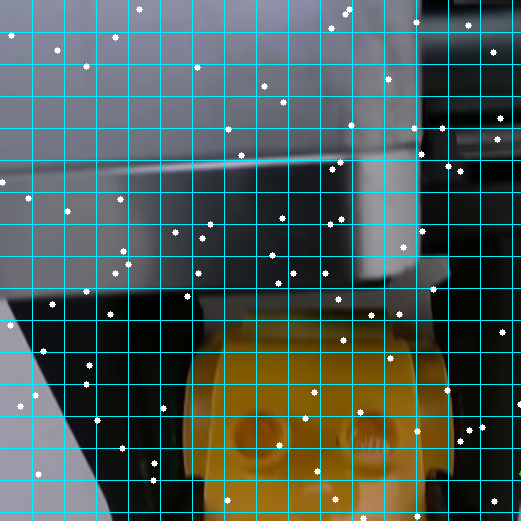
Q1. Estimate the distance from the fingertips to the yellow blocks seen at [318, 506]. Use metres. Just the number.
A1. 0.012

